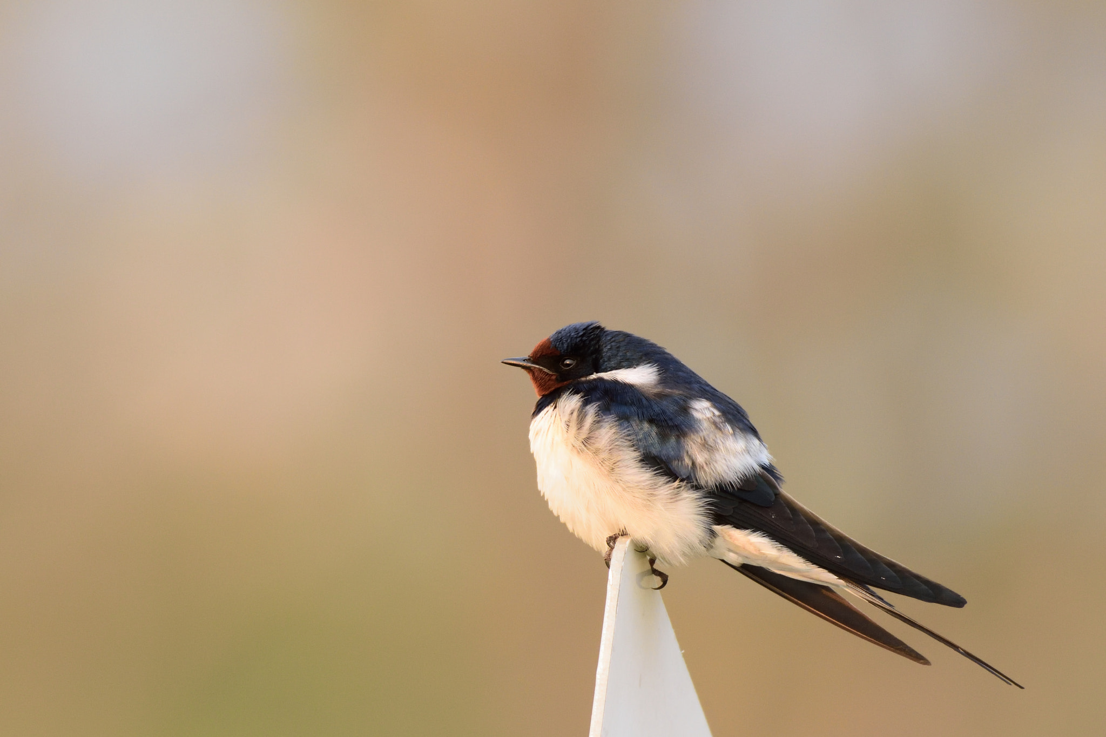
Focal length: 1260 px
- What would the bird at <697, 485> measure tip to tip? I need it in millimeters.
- 165 millimeters
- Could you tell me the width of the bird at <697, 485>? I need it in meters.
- 0.055 meters
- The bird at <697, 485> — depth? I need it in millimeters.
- 338 millimeters
